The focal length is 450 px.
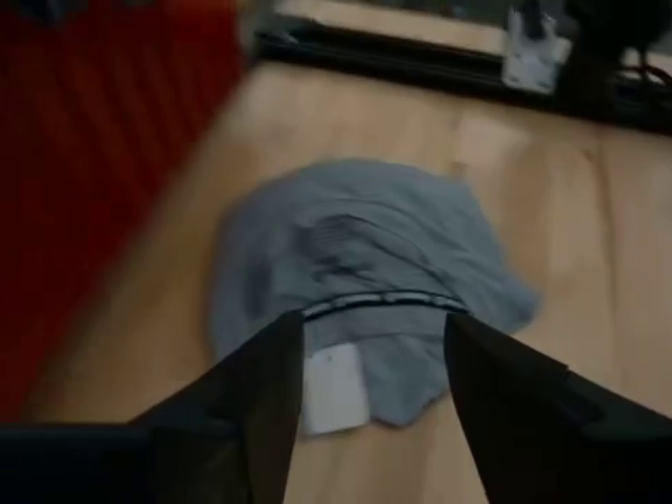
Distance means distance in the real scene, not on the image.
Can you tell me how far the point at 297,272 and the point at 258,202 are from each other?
0.06 m

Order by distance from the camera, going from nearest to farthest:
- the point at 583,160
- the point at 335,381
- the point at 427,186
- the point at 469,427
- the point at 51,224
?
the point at 469,427
the point at 51,224
the point at 335,381
the point at 427,186
the point at 583,160

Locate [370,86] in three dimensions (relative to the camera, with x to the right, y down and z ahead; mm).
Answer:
(39, -190, 520)

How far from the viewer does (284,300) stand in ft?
0.98

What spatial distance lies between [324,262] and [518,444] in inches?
9.24

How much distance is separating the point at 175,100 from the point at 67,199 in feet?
0.41

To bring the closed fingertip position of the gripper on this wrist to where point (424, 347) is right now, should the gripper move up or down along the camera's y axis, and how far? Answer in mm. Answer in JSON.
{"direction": "down", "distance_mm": 42}

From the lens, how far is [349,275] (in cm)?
30.3

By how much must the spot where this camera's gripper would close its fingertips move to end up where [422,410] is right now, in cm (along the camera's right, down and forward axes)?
(4.3, 8.0, 17.3)

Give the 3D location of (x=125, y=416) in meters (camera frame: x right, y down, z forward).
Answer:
(-0.129, 0.101, 0.276)

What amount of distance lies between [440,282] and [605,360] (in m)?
0.12

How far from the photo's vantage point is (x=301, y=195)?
31.7cm

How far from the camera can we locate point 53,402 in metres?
0.28

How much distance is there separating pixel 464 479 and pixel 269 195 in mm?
220

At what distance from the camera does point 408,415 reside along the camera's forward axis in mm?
277

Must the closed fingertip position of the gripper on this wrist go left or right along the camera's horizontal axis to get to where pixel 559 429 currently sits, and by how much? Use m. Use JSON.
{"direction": "right", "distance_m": 0.020}

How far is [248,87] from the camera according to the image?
510 mm

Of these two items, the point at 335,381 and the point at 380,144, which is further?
the point at 380,144

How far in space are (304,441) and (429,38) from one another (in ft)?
1.71

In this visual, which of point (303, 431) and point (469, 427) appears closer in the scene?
point (469, 427)

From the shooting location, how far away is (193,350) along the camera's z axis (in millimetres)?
305

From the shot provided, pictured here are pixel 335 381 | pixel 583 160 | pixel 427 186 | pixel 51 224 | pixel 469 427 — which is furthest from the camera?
pixel 583 160

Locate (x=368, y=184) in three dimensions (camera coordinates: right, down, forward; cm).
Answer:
(2.4, -4.9, 32.6)

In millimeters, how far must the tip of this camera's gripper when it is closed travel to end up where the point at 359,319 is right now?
192

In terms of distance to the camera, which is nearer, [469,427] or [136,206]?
[469,427]

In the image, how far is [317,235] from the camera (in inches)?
11.95

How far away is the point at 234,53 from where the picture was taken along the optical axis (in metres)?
0.43
